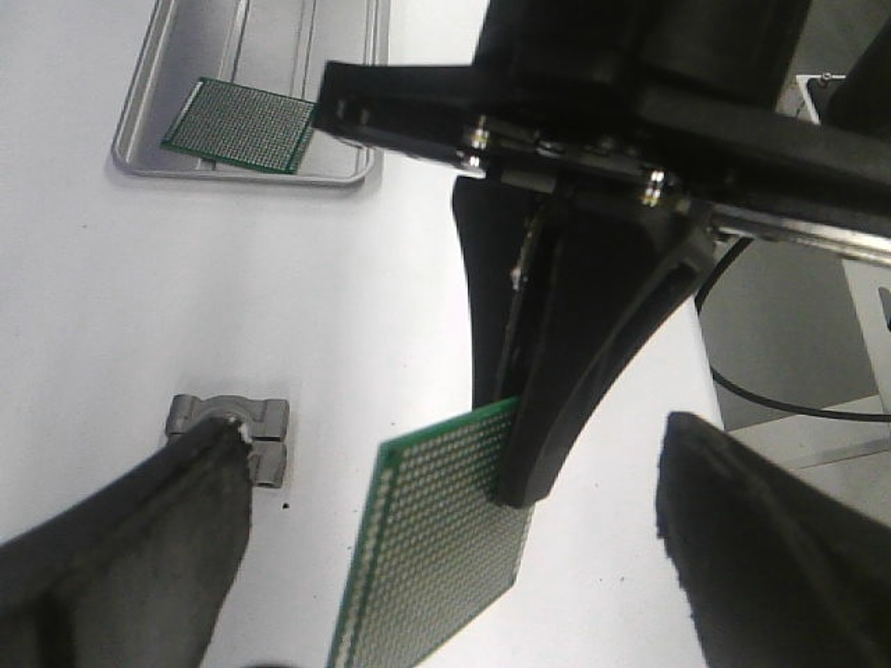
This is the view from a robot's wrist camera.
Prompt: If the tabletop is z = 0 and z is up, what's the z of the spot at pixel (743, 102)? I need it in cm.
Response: 23.0

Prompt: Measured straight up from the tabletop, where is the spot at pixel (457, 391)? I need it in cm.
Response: 0.0

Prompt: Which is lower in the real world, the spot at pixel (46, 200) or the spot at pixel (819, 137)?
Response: spot at pixel (46, 200)

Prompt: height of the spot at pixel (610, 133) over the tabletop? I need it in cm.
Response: 21.6

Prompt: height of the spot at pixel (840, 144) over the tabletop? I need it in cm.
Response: 23.0

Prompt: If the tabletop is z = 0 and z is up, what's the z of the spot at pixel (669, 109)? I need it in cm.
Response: 22.9

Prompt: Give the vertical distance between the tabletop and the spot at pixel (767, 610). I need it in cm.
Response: 23.4

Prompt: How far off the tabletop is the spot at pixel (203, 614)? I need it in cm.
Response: 21.1

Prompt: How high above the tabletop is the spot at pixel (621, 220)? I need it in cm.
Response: 21.3

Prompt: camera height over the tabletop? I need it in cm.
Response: 31.7

